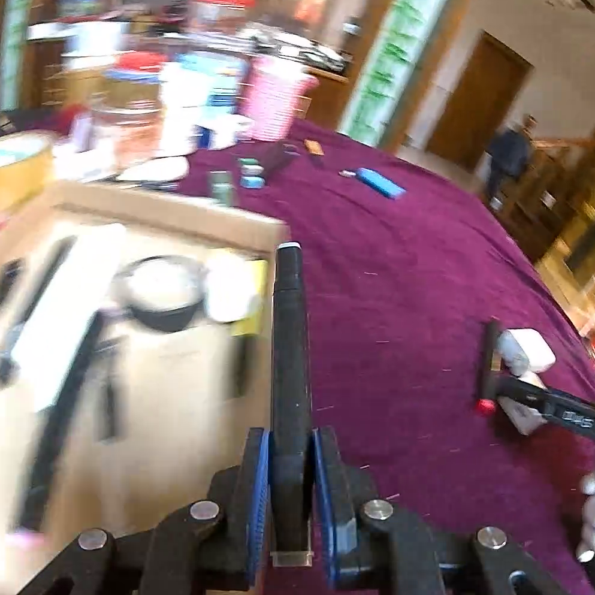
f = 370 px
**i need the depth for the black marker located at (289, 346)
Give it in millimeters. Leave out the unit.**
134

